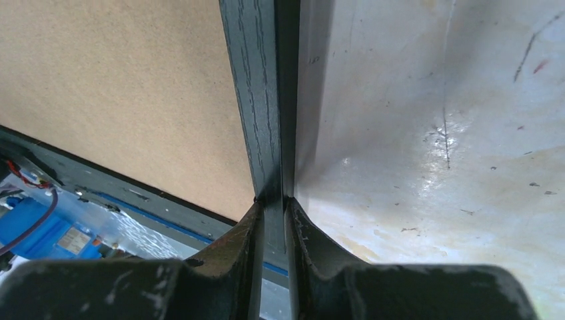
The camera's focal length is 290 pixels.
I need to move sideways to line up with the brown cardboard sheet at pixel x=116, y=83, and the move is 7.9 centimetres left.
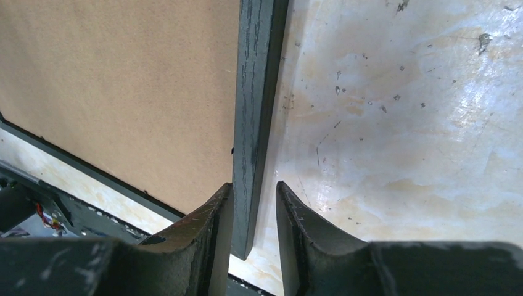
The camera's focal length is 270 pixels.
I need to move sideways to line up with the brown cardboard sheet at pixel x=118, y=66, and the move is 8.5 centimetres left.
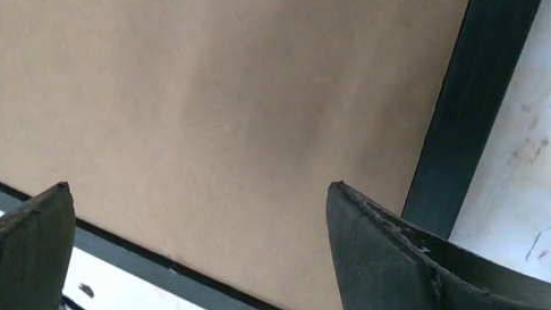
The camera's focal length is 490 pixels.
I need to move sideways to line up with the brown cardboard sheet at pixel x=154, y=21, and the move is 1.8 centimetres left.
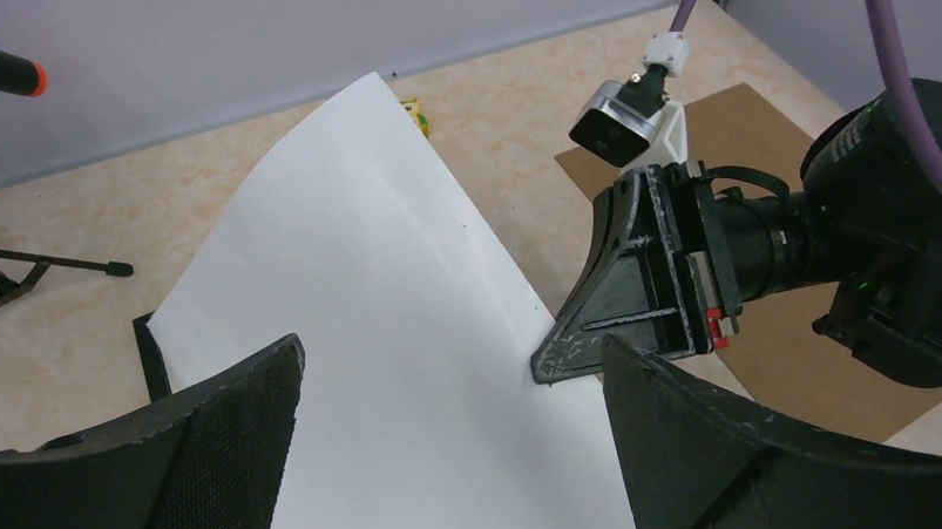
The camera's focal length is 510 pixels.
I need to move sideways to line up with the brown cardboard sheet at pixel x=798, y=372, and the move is 31.5 centimetres right.
